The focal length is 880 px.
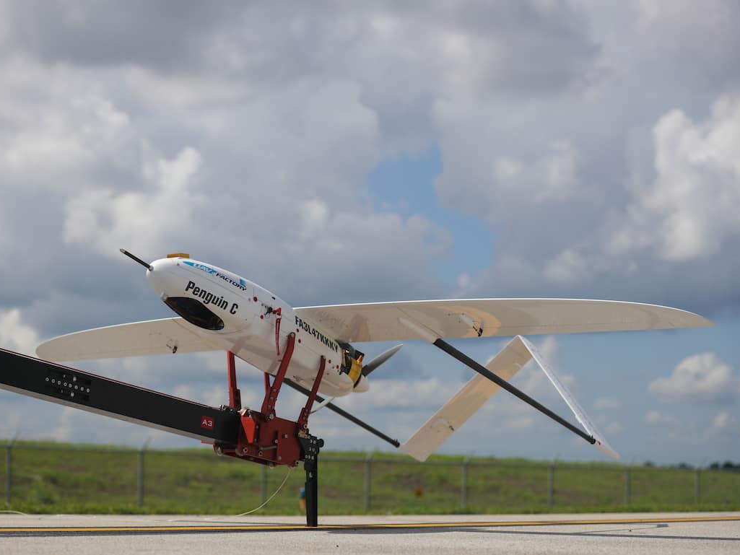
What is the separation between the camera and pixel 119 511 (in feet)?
66.5

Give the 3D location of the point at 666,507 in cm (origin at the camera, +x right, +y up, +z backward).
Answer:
(914, -710, -2731)

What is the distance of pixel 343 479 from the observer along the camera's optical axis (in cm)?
4386

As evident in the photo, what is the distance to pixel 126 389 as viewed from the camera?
11927 mm

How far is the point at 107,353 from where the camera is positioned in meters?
18.1

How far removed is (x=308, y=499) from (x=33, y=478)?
25732mm

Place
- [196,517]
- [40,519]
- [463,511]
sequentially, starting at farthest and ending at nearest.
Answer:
[463,511]
[196,517]
[40,519]

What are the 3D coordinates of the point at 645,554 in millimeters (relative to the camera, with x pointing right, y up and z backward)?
(3313, -3341, -10645)

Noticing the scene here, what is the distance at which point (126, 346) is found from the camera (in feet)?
58.1

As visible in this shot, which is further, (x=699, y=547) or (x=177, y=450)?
(x=177, y=450)

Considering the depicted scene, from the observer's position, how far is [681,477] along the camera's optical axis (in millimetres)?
52411

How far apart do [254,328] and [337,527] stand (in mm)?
3985

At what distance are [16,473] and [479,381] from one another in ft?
88.5

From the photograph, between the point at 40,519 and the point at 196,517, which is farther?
the point at 196,517

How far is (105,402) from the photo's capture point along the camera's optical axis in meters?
11.6

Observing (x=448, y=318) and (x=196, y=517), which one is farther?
(x=196, y=517)

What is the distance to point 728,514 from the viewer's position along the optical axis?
2365 cm

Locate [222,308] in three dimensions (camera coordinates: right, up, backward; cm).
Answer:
(-220, -47, -1312)

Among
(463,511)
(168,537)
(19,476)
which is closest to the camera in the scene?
(168,537)

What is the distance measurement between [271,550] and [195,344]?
8242 millimetres

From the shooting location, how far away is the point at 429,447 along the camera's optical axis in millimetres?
18145

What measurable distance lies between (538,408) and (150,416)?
283 inches

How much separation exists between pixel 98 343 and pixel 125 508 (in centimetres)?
503
